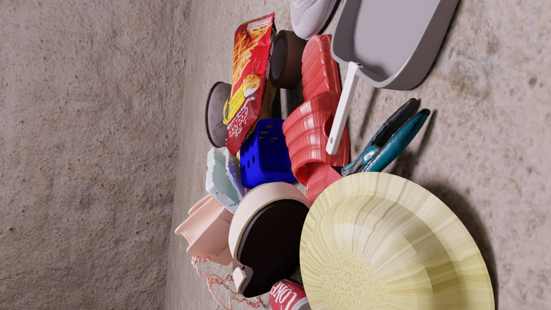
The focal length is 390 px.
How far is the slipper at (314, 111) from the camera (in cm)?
51.9
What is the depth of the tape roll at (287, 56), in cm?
65.5
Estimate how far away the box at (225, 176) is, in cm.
70.3
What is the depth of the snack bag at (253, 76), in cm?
61.7
